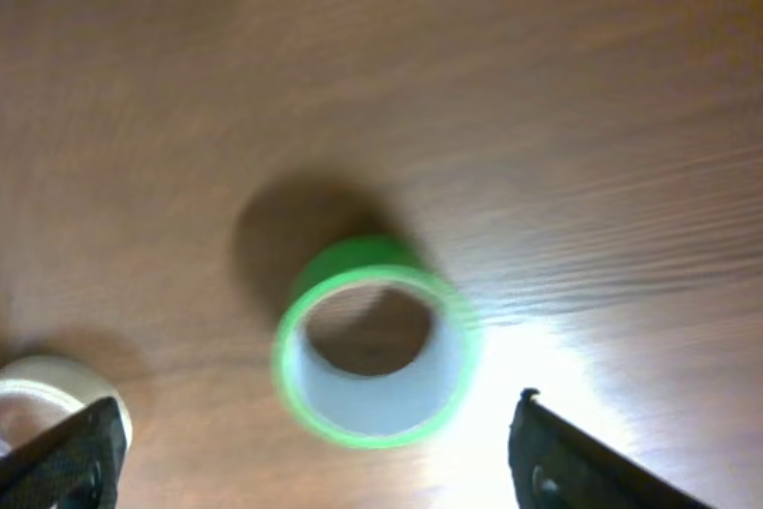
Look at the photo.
the green roll at x=375, y=352 left or right of hand	Right
left or right from the gripper to the white roll at x=12, y=410	Left
end effector advance needed to reach the green roll at x=375, y=352	14.1 cm
